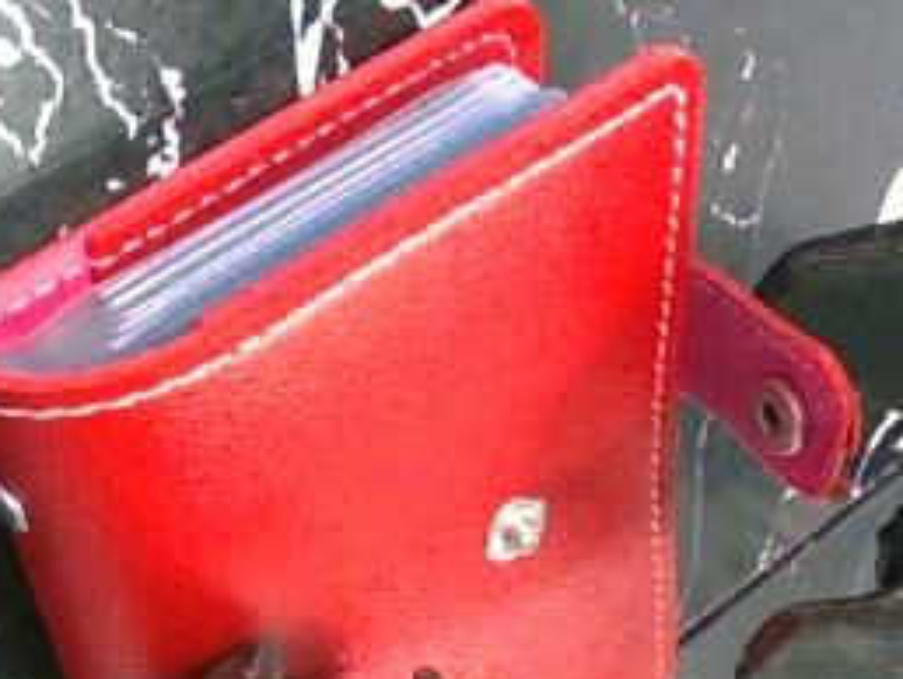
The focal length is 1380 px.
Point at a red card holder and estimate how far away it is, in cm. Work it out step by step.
Location: (397, 467)
Edge pixels: (68, 674), (737, 287)
Size in the image = √((737 − 68)² + (674 − 287)²) = 773 px
True size ≈ 8.2 cm
Depth = focal length × true size / size in the image = 1380 × 8.2 / 773 = 14.6 cm
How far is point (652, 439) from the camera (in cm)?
16.4
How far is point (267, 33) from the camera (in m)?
0.127
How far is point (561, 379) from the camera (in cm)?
14.6
